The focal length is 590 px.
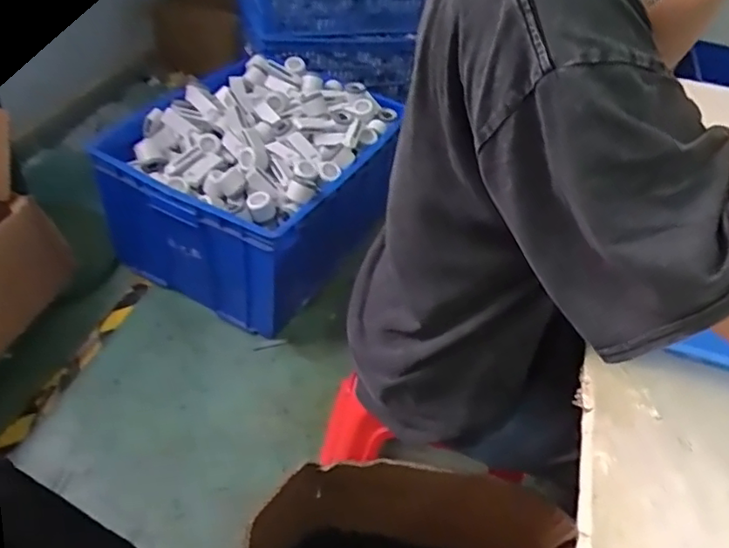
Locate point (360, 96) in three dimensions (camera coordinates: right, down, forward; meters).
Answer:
(-0.011, -0.508, 1.697)

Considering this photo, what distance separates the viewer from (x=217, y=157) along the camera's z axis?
1440mm

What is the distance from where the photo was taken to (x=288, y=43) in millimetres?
1807

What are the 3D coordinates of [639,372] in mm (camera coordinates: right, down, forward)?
(282, 100, 607)

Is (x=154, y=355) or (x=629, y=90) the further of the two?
(x=154, y=355)

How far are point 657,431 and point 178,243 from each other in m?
1.157

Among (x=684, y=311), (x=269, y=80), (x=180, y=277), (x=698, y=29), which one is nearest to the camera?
(x=684, y=311)

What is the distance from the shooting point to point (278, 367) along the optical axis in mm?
1461

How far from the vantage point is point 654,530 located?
0.491m

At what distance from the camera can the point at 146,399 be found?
137.4cm

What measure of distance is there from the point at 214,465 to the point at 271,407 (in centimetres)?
17.6

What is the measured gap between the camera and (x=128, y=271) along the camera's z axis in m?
1.585

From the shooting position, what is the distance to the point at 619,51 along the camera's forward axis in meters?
0.382

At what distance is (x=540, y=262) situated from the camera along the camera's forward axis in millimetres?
479

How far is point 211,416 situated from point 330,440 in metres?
0.276

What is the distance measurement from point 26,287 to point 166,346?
1.150 feet

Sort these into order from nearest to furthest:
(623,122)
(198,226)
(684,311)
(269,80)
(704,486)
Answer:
1. (623,122)
2. (684,311)
3. (704,486)
4. (198,226)
5. (269,80)

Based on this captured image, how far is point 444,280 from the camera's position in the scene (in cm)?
61.7

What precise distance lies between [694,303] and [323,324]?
1262 millimetres

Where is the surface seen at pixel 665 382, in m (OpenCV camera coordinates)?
(0.307, 0.111, 0.605)

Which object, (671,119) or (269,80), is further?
(269,80)

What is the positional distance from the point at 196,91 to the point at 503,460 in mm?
1231
